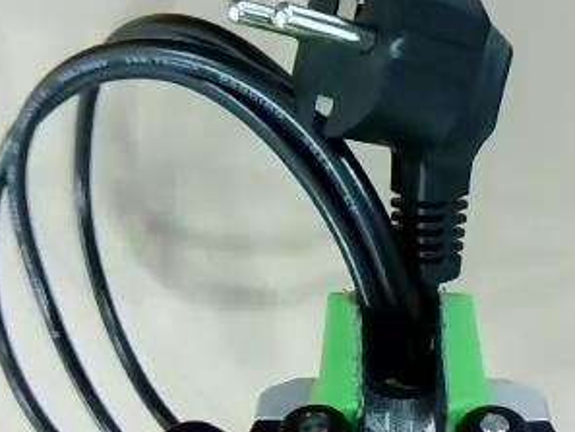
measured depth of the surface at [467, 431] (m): 0.10
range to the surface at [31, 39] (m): 0.25
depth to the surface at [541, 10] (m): 0.22
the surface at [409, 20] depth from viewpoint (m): 0.11
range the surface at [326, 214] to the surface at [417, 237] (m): 0.02
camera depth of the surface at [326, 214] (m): 0.14
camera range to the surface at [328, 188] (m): 0.14
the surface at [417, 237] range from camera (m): 0.14
